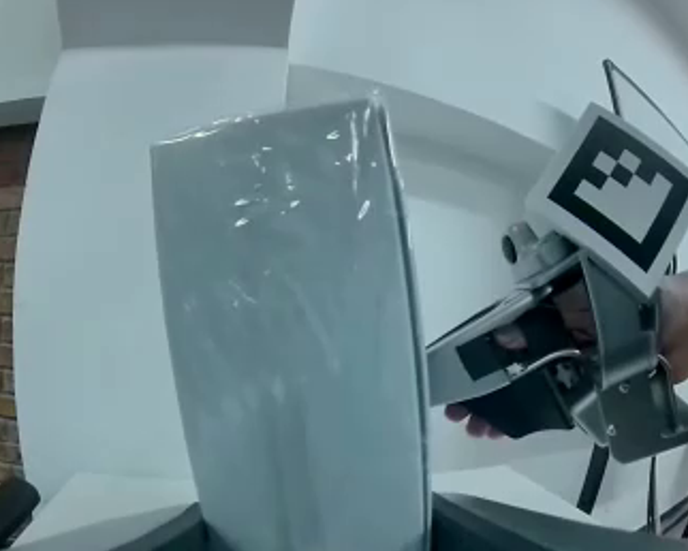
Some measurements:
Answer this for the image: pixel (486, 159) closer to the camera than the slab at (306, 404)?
No.

